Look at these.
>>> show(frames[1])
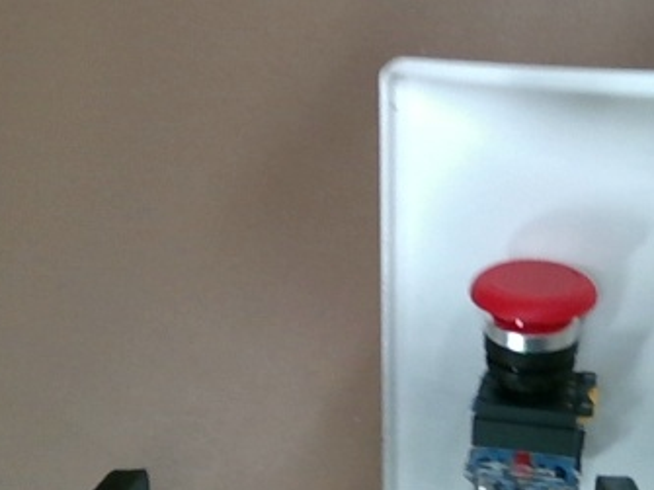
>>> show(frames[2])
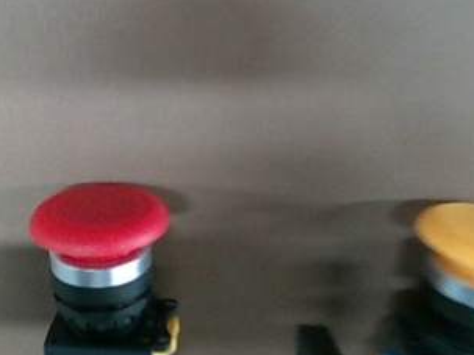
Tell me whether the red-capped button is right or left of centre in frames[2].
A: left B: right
A
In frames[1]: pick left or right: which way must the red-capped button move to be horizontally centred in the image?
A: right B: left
B
